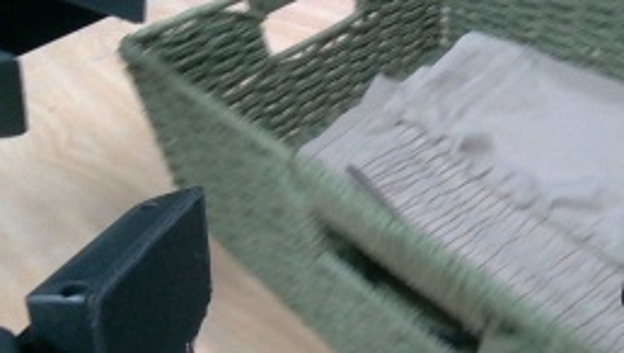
quick q: pixel (601,172) farther from cam than pixel (397,64)?
no

distance pixel (172,105) and pixel (588,325)
Reply in plain English.
approx 212 mm

Are the camera and pixel (588,325) separated by more than 160 mm?
yes

Estimate how far pixel (397,64) lies from pixel (601,172) in the physical scene. Reply in plain English.
It's about 187 mm.

